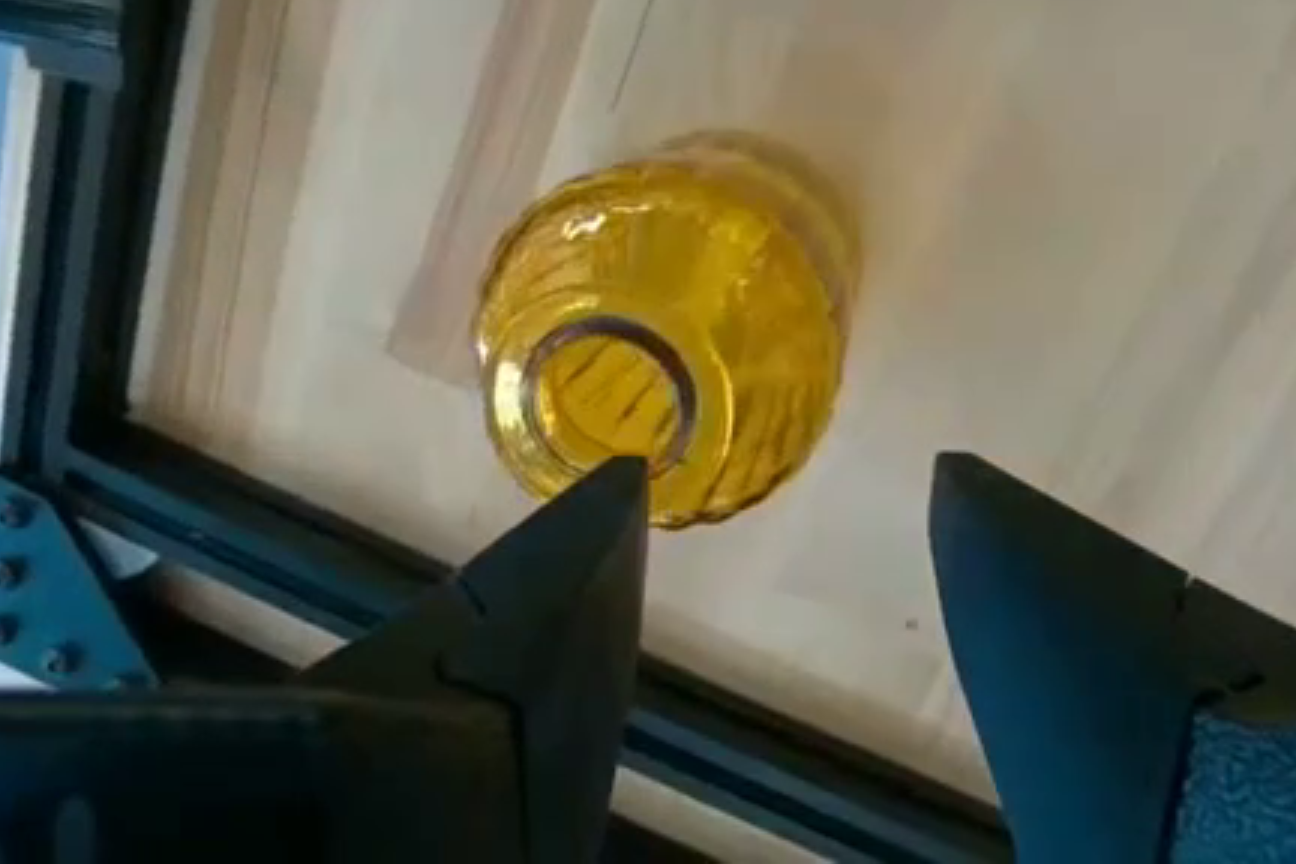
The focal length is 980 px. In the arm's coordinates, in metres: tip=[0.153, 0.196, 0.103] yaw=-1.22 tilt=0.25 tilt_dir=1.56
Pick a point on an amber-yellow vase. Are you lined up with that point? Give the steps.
Amber-yellow vase: at (661, 370)
Spot straight below the gripper: (881, 291)
Gap right in the image ≈ -0.025 m
Gap up in the image ≈ 0.006 m, after correcting for the viewing angle (in raw pixels, the point is below the landing spot)
Image right, in the arm's axes = (cos(yaw), sin(yaw)) = (cos(-1.22), sin(-1.22)) = (0.344, -0.939)
Image up, in the arm's axes = (-sin(yaw), cos(yaw)) = (0.939, 0.344)
Move = gap right · image right + gap up · image up = -0.025 · (0.344, -0.939) + 0.006 · (0.939, 0.344) = (-0.003, 0.026) m
Goal = tip + move = (0.153, 0.196) + (-0.003, 0.026) = (0.150, 0.222) m
Length of the move = √((-0.003)² + 0.026²) = 0.026 m
Lined up (within 0.02 m)? 0.026 ≥ 0.02, so no
